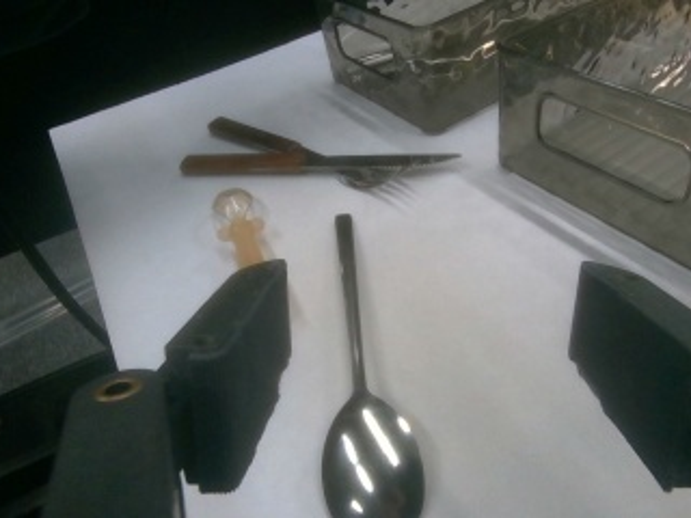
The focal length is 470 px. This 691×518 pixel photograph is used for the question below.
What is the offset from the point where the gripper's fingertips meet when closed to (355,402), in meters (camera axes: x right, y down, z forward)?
(-0.015, 0.050, 0.074)

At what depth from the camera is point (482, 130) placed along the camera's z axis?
1.070 feet

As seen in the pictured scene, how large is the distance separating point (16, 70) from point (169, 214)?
102.7 cm

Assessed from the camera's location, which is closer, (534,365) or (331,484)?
(331,484)

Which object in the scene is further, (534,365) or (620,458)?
(534,365)

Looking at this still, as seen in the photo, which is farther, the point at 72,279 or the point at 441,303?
the point at 72,279

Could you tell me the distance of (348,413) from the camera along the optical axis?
0.18 m

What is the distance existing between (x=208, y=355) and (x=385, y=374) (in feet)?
0.48

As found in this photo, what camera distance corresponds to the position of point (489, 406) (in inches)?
7.27

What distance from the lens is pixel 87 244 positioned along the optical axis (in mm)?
324

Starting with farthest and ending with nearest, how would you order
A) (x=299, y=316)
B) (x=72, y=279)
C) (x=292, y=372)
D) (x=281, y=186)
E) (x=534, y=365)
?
(x=72, y=279)
(x=281, y=186)
(x=299, y=316)
(x=292, y=372)
(x=534, y=365)

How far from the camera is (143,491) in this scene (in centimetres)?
5.1

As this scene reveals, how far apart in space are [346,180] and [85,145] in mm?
256

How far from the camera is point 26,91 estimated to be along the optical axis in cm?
111.2

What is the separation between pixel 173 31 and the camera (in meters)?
1.12

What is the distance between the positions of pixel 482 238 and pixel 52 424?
323 mm

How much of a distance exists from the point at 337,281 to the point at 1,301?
1.41 metres

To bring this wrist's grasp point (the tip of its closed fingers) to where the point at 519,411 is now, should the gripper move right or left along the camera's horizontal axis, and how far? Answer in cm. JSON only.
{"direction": "right", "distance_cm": 5.0}

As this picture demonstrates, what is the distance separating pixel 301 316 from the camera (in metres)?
0.24

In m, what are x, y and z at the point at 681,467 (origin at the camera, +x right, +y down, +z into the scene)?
(0.051, 0.032, 0.066)

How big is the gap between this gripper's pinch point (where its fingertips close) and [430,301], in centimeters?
12.1

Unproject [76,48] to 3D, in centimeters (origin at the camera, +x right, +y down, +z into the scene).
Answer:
(-58.9, -46.4, 108.6)

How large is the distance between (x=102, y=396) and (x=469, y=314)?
0.18 meters

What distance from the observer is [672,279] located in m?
0.21

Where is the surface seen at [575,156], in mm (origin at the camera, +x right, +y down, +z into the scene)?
(119, -53, 232)

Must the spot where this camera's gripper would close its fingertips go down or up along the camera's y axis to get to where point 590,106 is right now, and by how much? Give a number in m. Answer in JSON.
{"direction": "up", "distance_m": 0.078}

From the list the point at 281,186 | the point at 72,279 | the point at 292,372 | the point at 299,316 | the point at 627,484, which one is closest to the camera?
the point at 627,484
